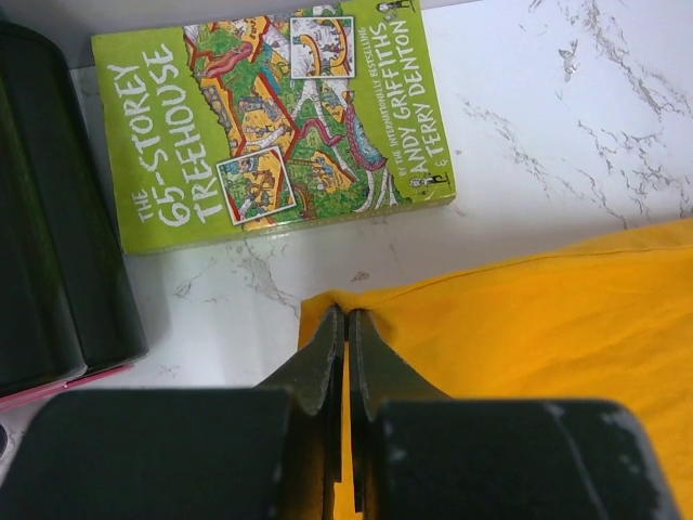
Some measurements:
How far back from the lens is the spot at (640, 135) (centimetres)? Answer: 28.1
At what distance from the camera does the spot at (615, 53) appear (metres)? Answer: 0.287
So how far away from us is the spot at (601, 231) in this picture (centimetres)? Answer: 27.3
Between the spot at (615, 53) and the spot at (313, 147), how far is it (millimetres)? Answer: 219
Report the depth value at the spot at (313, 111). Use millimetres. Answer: 253
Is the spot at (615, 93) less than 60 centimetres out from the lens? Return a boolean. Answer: true
